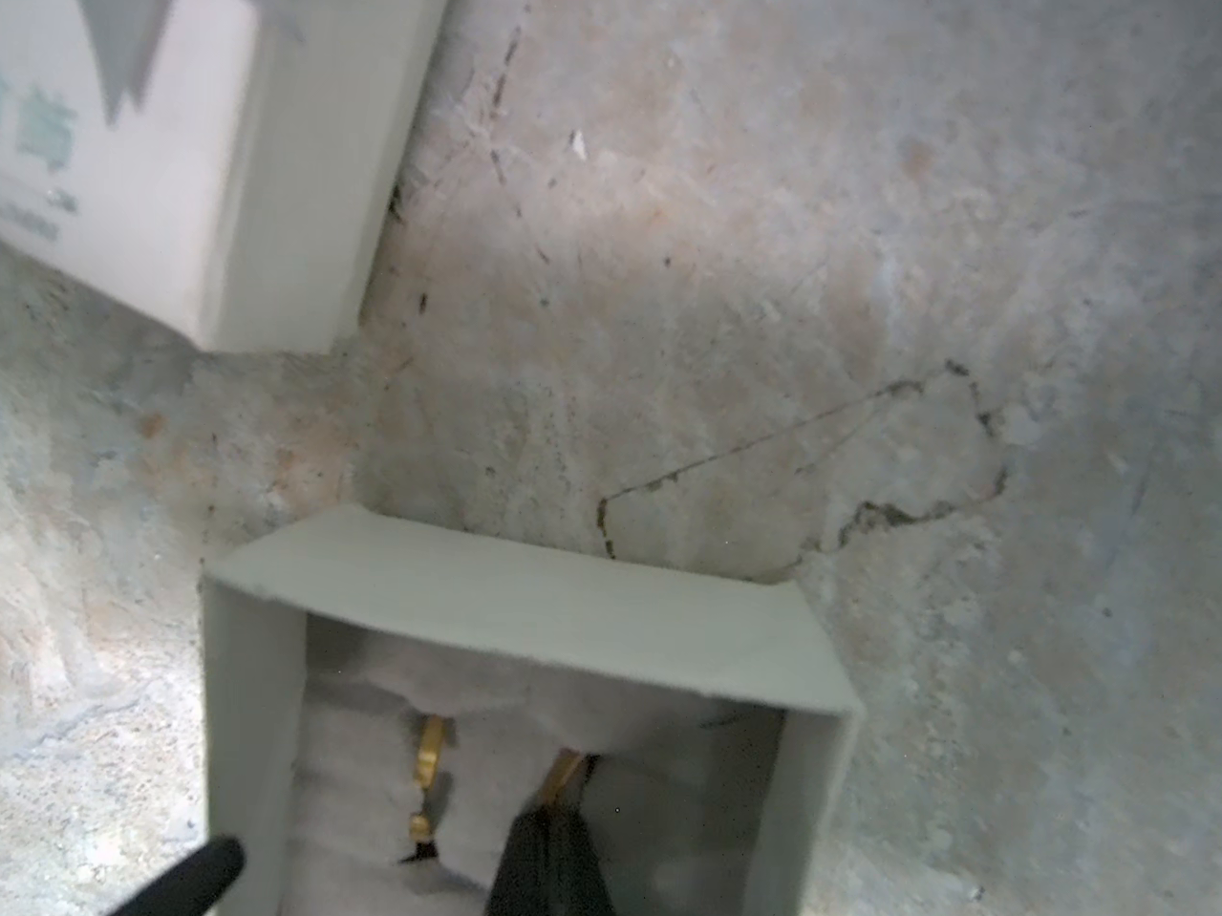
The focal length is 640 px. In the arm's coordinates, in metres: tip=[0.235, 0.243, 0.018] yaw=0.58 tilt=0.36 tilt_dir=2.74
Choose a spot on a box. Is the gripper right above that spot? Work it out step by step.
Box: at (206, 202)
Going straight down, the gripper lands at: (560, 786)
Offset right in the image ≈ -0.030 m
Offset up in the image ≈ 0.080 m
Image right, in the arm's axes = (cos(yaw), sin(yaw)) = (cos(0.58), sin(0.58)) = (0.836, 0.548)
Image up, in the arm's axes = (-sin(yaw), cos(yaw)) = (-0.548, 0.836)
Move = offset right × image right + offset up × image up = -0.030 × (0.836, 0.548) + 0.080 × (-0.548, 0.836) = (-0.069, 0.050) m
Goal = tip + move = (0.235, 0.243) + (-0.069, 0.050) = (0.166, 0.293) m
Distance to move = √((-0.069)² + 0.050²) = 0.085 m
Lined up (within 0.02 m)? 0.085 ≥ 0.02, so no
